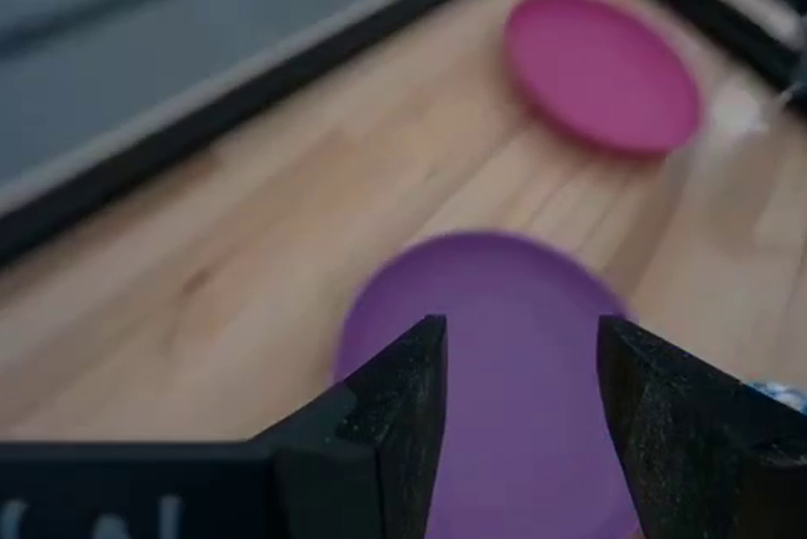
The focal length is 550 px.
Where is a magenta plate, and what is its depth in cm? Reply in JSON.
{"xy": [603, 76], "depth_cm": 51.0}
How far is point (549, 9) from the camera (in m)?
0.511
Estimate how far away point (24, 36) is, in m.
1.309
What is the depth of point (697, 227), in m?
0.452
